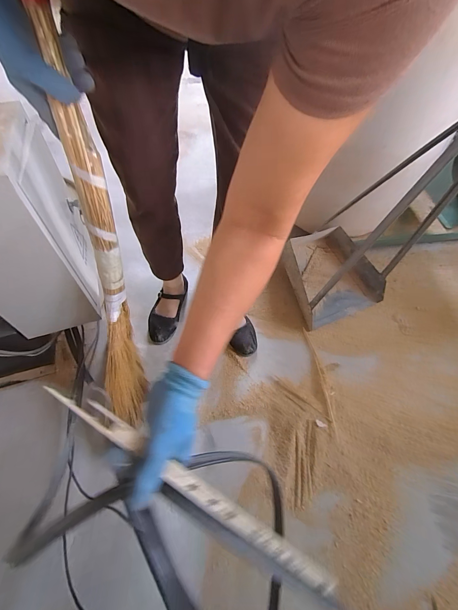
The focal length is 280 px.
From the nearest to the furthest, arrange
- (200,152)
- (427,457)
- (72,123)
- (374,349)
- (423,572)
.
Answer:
(72,123)
(423,572)
(427,457)
(374,349)
(200,152)

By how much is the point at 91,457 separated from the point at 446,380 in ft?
3.304

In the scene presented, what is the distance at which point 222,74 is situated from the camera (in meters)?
0.447

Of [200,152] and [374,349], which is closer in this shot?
[374,349]

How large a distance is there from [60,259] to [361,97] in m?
0.572

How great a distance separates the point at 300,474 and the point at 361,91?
0.744m

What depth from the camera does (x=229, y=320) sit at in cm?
31.4

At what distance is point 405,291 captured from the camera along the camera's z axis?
1.058 m

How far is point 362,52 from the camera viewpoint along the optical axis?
15.0 cm

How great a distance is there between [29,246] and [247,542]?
559 millimetres

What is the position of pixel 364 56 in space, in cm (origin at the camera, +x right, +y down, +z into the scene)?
(7.5, -13.7, 15.1)

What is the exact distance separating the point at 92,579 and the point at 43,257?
2.073ft

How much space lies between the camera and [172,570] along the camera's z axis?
45.2cm

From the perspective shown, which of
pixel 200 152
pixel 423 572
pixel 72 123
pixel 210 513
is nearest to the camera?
pixel 210 513

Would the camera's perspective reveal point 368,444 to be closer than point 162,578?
No

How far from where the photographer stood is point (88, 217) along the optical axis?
47.7 cm

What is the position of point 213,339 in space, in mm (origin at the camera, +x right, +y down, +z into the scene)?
(-18, 39, 315)

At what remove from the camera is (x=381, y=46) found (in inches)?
5.77

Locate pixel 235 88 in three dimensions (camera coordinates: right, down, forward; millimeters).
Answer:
(11, -352, 447)

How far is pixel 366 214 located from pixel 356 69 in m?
1.014

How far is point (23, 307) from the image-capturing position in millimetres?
623

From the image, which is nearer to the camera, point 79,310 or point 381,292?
point 79,310

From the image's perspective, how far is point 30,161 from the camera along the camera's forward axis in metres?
0.517
